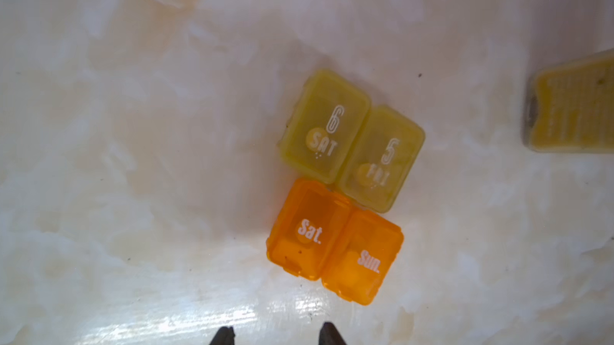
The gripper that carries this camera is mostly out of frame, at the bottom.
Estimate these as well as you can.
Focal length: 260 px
- the orange translucent pillbox near (336, 243) left/right of gripper: right
- the orange translucent pillbox near (336, 243) distance from viewpoint: 5 in
- finger-to-yellow translucent pillbox near (348, 137) gap: 3 in
